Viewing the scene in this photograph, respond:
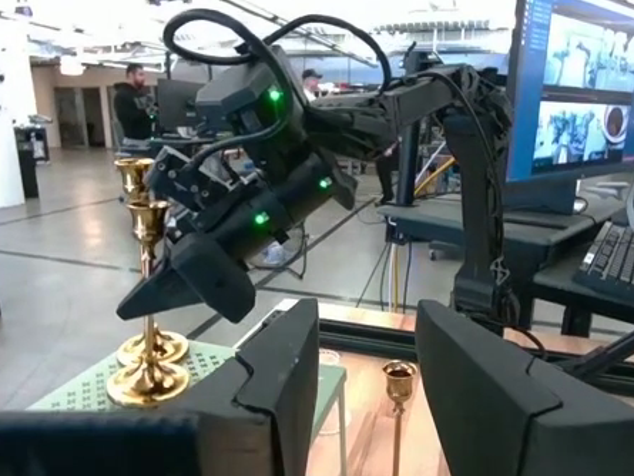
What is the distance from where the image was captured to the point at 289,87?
1.116 feet

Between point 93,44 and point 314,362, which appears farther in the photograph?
point 93,44

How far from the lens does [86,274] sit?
3505 mm

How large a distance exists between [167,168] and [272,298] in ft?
9.562

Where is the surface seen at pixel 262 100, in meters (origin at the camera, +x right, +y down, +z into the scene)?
(-0.038, -0.098, 0.328)

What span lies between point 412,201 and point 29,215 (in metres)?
5.176

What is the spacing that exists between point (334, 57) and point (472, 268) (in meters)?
5.211

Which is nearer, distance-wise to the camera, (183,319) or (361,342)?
(361,342)

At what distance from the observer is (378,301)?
3.152 meters

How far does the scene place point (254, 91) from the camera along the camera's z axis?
1.052 feet

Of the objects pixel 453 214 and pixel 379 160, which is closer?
pixel 379 160

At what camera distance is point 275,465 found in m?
0.062

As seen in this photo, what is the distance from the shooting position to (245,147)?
345 millimetres

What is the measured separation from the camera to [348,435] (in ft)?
1.885

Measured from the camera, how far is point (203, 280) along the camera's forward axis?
11.96 inches

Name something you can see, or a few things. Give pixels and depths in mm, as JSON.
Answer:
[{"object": "person", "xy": [134, 104], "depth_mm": 4544}, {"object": "computer monitor", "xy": [580, 83], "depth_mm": 972}]

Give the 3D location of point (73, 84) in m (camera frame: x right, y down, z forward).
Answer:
(-3.058, -1.924, 5.822)

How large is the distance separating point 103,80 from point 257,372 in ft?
21.777
